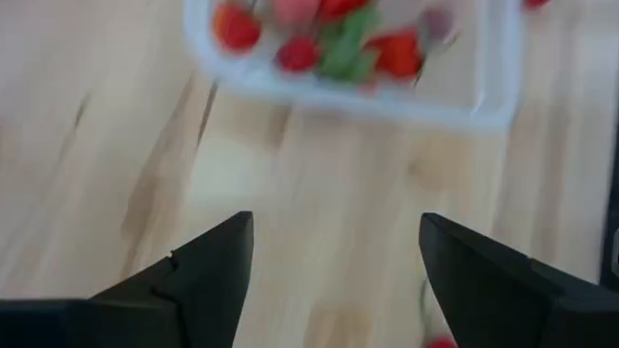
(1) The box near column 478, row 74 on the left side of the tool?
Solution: no
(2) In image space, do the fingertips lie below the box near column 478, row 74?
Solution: Yes.
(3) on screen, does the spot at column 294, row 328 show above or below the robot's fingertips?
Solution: Below.
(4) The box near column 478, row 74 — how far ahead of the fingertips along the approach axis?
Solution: Approx. 7.2 in.
